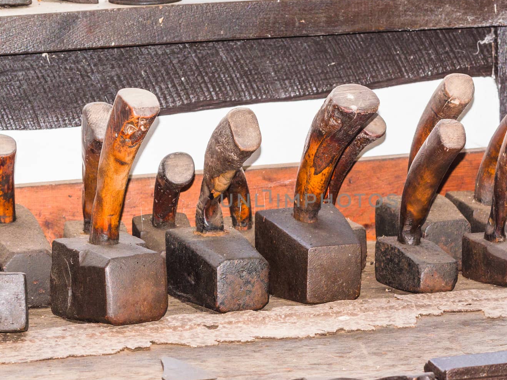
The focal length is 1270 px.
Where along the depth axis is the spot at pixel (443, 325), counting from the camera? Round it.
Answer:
1.3 m
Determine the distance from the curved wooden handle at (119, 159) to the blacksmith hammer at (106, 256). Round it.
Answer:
0.1 m
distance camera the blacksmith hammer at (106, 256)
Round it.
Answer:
1.3 m
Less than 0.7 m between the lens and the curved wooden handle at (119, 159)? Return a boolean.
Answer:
False
